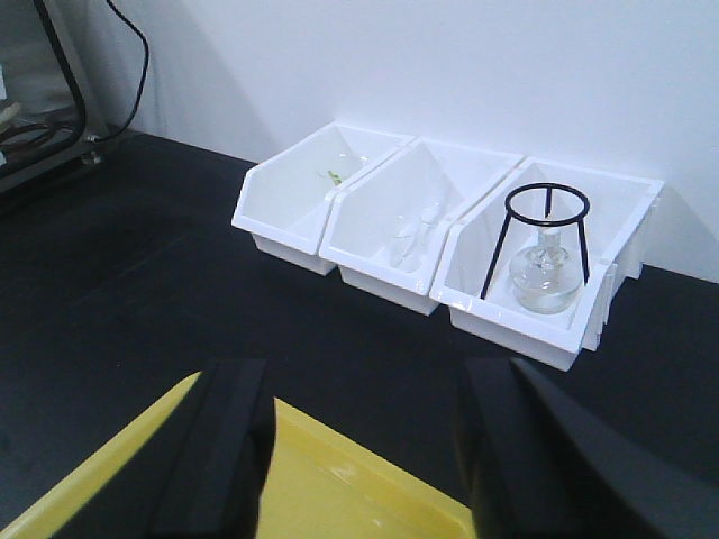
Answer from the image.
How much further from the camera does point <302, 200> appear to be than point <465, 356>? Answer: 24.1 cm
So is point <482, 238> further from the camera than 150 cm, would you say? True or false? Answer: false
Find the distance between point <296, 281> and the camera. Answer: 72.7 cm
Would you say point <700, 58> or point <334, 156> is farther from the camera? Answer: point <334, 156>
Tell me the distance from the viewpoint to point <279, 399>. Answer: 52.7 cm
